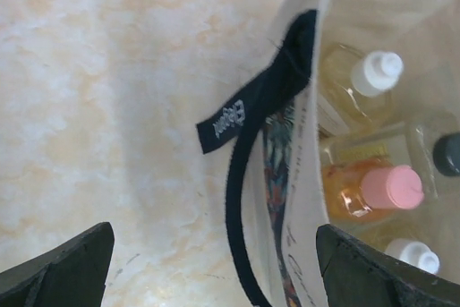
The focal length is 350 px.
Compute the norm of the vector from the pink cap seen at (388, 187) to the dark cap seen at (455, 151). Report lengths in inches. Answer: 3.2 in.
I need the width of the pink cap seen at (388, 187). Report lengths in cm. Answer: 2.8 cm.
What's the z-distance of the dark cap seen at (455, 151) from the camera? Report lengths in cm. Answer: 27.2 cm.
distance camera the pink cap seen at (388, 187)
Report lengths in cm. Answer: 24.0 cm.
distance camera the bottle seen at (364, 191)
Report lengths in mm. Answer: 269 mm.
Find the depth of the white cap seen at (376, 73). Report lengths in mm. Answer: 262 mm.
